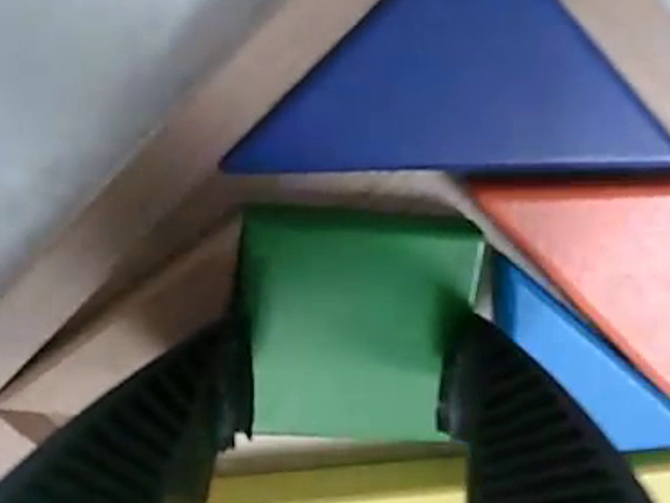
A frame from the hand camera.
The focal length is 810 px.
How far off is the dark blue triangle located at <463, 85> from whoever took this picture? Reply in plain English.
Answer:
Seen from the camera, the dark blue triangle located at <463, 85> lies at a depth of 12.2 centimetres.
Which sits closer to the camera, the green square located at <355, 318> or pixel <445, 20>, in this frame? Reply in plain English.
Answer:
Between pixel <445, 20> and the green square located at <355, 318>, the nearer to the camera turns out to be pixel <445, 20>.
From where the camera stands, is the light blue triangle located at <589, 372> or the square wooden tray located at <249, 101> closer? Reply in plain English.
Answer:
Out of the light blue triangle located at <589, 372> and the square wooden tray located at <249, 101>, closest to the camera is the square wooden tray.
